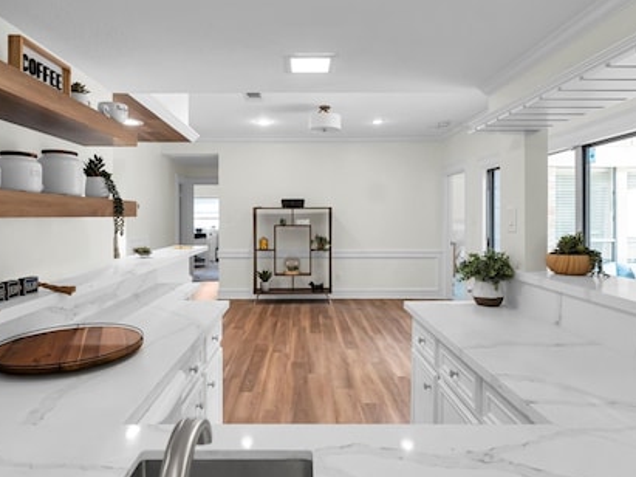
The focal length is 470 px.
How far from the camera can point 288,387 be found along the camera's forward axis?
3505 mm

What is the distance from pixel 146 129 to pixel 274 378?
2.22 m

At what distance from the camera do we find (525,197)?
263 centimetres

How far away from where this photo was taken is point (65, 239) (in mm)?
2371

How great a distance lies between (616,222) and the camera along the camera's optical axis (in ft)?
12.2

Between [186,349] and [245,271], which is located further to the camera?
[245,271]

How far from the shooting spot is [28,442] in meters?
1.03

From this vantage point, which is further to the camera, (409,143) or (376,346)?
(409,143)

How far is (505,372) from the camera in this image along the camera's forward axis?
4.93 ft

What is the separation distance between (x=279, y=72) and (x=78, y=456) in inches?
84.9

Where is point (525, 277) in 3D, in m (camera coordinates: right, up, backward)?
(1.13, -0.22, -2.51)

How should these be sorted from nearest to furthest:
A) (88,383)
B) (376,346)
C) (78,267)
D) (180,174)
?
(88,383)
(78,267)
(376,346)
(180,174)

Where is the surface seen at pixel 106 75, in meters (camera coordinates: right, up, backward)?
(-1.16, 0.89, -2.60)

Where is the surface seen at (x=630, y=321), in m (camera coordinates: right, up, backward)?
(1.18, -0.32, -1.73)

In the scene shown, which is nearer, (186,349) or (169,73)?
(186,349)

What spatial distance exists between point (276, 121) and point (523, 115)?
419 centimetres

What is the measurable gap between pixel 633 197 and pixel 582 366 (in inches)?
103

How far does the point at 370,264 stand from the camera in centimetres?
735

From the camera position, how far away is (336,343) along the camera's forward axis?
480 cm

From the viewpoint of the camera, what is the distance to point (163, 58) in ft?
7.74

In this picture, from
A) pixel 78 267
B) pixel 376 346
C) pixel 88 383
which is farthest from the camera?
pixel 376 346

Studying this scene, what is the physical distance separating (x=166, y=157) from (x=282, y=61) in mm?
5635

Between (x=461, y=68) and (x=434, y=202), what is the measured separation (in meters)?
4.89
